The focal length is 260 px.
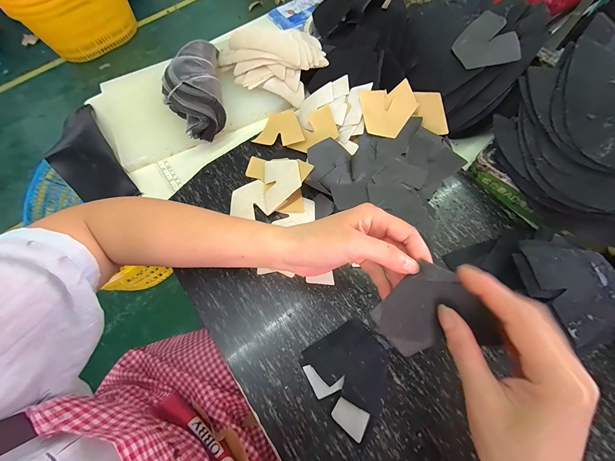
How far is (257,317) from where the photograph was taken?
1.016 feet

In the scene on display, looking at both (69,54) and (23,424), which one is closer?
(23,424)

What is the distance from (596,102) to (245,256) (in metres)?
0.40

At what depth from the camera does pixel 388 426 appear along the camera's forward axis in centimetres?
26.4

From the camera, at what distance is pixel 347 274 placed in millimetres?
324

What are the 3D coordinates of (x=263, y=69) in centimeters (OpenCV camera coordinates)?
(-7.2, -26.4, 42.9)

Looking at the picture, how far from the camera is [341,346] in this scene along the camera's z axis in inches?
11.28

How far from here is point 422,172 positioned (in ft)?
1.17

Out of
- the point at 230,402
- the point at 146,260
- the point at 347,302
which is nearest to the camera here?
the point at 146,260

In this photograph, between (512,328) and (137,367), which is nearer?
(512,328)

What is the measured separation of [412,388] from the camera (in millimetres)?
275

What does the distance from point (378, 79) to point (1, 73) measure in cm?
250.1

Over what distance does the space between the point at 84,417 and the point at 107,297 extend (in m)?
1.05

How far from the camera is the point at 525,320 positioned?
15.7cm

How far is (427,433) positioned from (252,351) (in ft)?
0.64

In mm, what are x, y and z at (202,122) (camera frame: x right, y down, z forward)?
(-154, -159, 386)

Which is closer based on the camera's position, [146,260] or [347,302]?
[146,260]

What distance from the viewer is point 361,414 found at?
26.5 cm

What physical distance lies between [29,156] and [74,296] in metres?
1.71

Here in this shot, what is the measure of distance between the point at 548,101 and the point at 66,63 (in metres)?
2.38

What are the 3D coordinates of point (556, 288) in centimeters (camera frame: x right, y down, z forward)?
(23.9, 5.6, 25.2)

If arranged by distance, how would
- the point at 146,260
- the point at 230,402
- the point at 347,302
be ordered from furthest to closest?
the point at 230,402, the point at 347,302, the point at 146,260

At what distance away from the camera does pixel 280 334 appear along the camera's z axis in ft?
0.99
